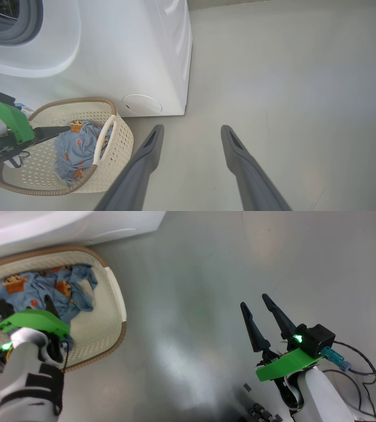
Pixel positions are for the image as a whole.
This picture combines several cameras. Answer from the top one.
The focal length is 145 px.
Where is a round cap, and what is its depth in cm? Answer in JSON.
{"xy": [141, 104], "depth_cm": 39.1}
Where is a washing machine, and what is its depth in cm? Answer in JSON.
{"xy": [123, 49], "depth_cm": 25.0}
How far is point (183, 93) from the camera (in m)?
0.404
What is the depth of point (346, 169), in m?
0.296
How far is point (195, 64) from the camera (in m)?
0.572
